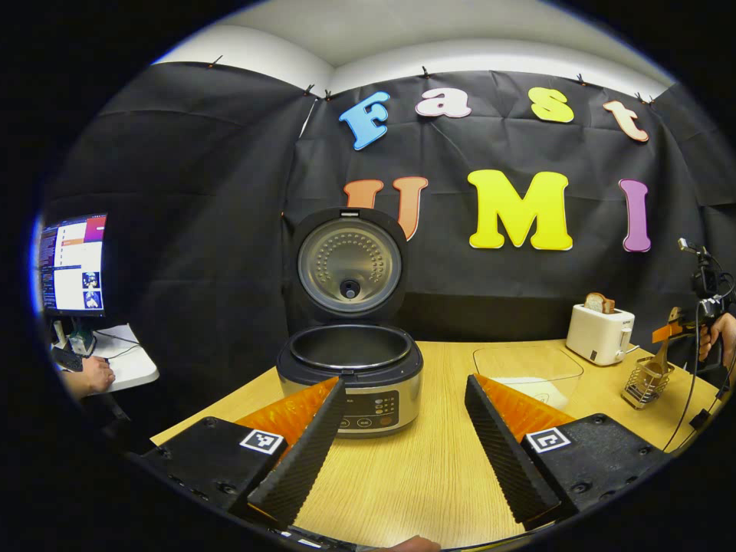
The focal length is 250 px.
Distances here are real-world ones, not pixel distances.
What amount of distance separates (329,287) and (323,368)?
210 mm

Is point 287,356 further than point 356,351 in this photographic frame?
No

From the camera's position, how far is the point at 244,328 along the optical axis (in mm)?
836

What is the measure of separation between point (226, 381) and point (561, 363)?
1135 mm

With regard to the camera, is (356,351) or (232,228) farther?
(232,228)

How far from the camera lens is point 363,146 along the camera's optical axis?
87.5cm

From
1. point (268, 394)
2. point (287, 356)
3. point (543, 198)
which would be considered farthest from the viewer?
point (543, 198)

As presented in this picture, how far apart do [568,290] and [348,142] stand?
3.466ft

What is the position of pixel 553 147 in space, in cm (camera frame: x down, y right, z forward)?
(-49.5, 57.8, 51.2)

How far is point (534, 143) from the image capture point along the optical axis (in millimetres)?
546

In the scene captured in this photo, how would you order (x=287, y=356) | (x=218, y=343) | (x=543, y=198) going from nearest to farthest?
(x=287, y=356), (x=543, y=198), (x=218, y=343)

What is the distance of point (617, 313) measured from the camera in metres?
0.384

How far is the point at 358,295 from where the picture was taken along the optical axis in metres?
0.463

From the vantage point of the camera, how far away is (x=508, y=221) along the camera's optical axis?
2.042 feet

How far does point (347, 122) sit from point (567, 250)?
107.0cm

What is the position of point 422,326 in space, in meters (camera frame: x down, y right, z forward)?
(0.192, 0.175, 0.770)

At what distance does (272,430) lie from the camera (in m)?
0.081

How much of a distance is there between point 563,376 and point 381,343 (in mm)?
426

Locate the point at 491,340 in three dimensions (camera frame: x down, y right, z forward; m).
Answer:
(0.242, 0.399, 0.697)

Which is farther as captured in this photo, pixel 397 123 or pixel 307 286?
pixel 397 123

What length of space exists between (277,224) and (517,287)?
920 millimetres

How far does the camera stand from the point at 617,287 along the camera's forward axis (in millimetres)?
451

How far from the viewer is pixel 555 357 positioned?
481mm
